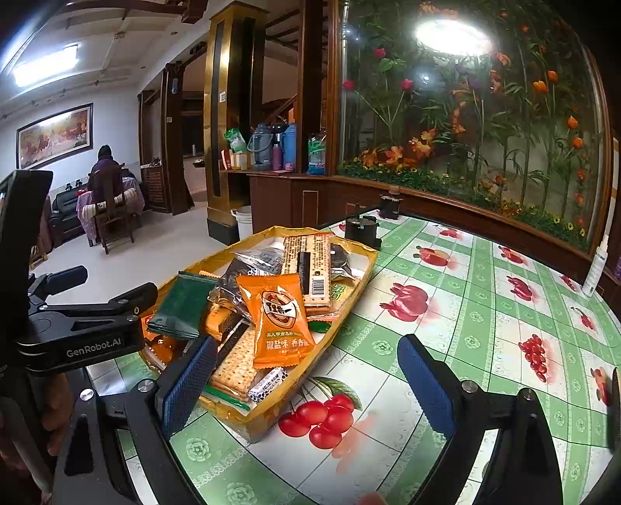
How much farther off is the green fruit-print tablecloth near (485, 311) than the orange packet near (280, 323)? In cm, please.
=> 7.3
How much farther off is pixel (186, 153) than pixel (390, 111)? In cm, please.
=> 263.9
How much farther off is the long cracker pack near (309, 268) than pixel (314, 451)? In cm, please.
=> 12.8
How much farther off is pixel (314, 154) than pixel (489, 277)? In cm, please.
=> 111.7
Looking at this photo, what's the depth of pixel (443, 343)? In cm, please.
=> 23.5
